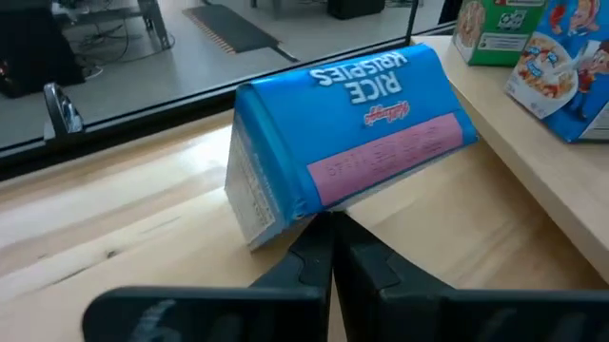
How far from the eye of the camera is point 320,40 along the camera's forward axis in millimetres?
2545

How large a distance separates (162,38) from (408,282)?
297.9cm

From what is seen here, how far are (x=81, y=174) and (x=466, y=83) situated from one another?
30.5 centimetres

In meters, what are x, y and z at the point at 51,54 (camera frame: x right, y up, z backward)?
(-1.644, 0.770, -1.968)

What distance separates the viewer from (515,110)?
0.205 metres

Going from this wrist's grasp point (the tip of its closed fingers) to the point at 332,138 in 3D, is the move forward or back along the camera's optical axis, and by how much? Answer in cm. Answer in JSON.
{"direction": "back", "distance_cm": 2.8}

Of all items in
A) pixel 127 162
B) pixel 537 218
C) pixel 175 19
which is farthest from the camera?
pixel 175 19

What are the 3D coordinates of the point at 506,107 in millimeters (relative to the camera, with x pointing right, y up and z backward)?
(136, 45, -208)

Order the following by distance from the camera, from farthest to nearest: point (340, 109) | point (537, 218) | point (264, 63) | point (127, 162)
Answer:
point (264, 63) > point (127, 162) > point (537, 218) > point (340, 109)

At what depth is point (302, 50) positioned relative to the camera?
7.780 ft

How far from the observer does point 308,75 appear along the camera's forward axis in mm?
85

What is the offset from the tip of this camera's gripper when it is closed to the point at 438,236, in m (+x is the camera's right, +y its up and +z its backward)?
(0.075, -0.021, -0.088)

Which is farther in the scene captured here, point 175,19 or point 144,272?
point 175,19

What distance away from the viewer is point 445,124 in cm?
9.4

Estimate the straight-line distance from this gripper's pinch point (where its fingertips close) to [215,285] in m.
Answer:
0.096

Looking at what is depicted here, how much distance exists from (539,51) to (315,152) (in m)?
0.196

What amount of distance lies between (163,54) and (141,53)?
0.179 m

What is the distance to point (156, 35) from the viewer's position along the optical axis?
8.563ft

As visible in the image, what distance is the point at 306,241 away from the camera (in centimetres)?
7.9

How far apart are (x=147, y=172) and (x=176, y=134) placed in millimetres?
50

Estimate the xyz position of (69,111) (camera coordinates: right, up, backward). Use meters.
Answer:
(-0.191, 0.050, -0.246)

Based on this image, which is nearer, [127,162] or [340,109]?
[340,109]

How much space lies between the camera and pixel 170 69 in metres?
2.164

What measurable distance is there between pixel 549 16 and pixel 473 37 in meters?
0.072

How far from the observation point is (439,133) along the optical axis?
0.305 ft

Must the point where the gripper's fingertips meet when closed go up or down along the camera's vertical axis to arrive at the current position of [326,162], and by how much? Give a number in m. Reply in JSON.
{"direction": "up", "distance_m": 0.022}

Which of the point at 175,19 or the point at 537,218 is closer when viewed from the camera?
the point at 537,218
